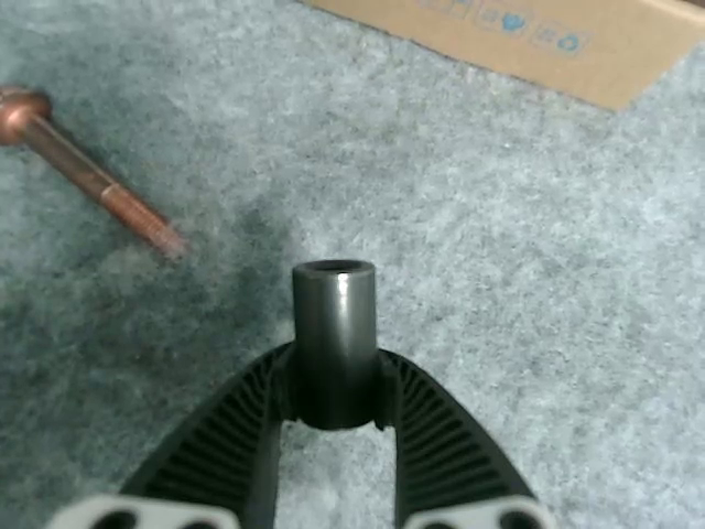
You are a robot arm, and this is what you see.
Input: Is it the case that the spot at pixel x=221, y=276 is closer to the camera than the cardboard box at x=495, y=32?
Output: yep
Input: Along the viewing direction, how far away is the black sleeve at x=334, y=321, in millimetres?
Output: 113 mm
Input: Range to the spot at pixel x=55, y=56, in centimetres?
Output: 16.7 cm
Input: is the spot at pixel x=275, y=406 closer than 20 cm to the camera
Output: yep
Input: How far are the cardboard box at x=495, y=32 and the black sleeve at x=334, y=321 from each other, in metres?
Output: 0.135 m
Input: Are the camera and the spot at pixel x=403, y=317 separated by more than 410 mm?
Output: nope
